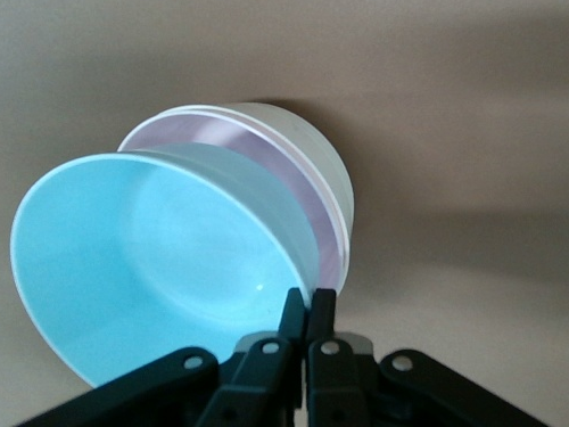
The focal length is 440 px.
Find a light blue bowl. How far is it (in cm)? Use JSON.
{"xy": [149, 253], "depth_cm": 19.6}
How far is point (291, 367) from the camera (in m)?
0.116
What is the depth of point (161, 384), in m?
0.101
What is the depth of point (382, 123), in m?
0.210
